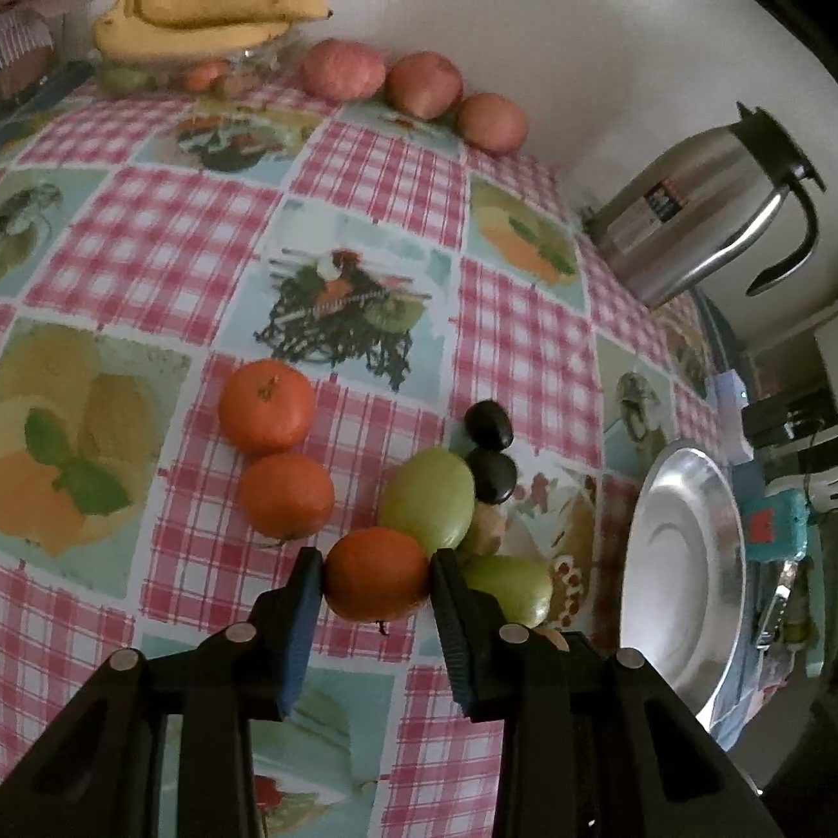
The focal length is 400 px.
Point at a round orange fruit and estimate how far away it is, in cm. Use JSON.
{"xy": [287, 496], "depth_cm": 14.0}
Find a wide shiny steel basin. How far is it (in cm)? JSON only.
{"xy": [685, 551], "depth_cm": 25.8}
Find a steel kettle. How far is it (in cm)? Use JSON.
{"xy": [660, 248], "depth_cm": 26.8}
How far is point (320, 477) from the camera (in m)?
0.148
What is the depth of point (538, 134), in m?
0.313
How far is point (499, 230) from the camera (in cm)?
26.4
